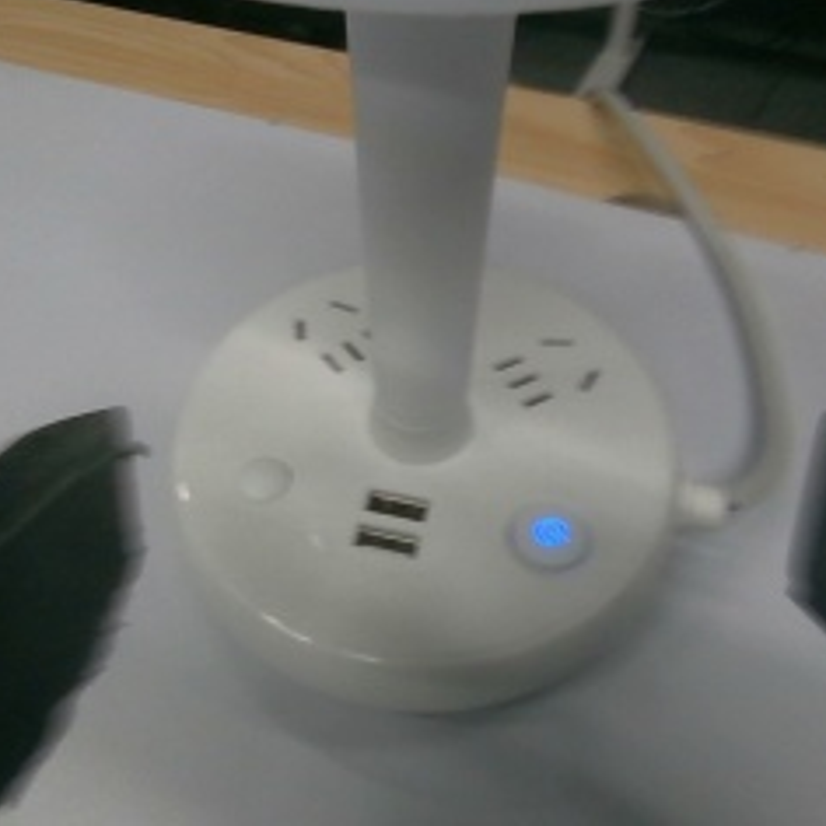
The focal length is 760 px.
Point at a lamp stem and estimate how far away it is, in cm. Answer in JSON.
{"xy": [432, 64], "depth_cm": 10.3}
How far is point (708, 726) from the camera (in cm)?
16.2
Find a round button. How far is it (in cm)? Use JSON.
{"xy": [551, 537], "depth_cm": 15.7}
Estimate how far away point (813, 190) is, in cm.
31.1
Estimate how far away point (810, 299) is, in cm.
24.1
